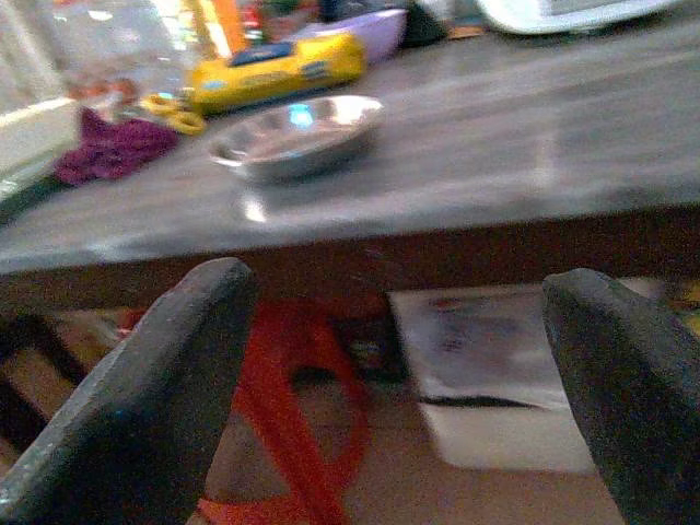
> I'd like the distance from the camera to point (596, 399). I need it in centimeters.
8.1
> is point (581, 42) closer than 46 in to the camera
Yes.
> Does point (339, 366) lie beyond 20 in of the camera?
Yes.
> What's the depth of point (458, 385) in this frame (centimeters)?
70.9
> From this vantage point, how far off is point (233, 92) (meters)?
0.576
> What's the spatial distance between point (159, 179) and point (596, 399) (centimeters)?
43.3
